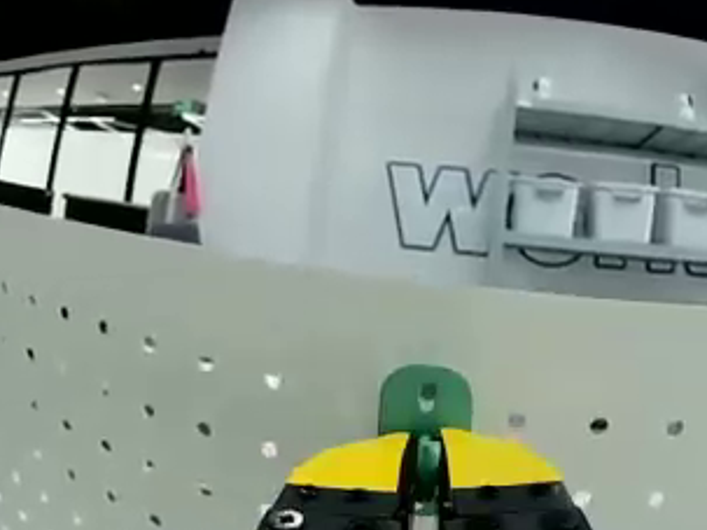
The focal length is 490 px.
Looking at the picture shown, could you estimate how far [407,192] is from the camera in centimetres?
259.8

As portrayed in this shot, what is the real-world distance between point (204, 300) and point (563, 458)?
0.128 metres

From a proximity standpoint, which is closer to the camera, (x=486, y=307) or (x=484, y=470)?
(x=484, y=470)

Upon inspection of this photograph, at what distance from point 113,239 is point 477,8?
2872 mm

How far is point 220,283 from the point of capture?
0.164 metres

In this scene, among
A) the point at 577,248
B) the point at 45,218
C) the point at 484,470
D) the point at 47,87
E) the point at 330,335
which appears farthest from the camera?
the point at 47,87

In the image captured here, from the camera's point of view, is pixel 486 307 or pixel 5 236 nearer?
pixel 486 307

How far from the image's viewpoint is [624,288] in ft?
7.550

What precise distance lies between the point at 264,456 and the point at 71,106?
4.740 metres

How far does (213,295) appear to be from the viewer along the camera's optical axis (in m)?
0.164

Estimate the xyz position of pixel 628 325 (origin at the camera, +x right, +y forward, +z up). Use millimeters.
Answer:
(80, 129, -20)

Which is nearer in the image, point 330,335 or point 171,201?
point 330,335

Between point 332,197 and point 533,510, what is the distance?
8.748ft

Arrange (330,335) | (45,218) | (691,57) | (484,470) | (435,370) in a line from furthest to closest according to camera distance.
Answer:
(691,57)
(45,218)
(330,335)
(435,370)
(484,470)

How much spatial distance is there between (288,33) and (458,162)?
1.209 meters

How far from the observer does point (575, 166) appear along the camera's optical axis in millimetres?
2361

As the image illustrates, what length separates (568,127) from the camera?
201.2 centimetres

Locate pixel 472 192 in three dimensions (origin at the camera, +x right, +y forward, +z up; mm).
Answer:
(620, 2506, 375)

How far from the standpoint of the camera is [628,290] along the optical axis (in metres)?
2.293

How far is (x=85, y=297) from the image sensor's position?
0.182m

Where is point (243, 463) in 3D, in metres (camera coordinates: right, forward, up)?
(-0.040, 0.162, -0.070)

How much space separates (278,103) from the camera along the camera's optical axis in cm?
255.0

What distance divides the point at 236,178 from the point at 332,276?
8.441 ft
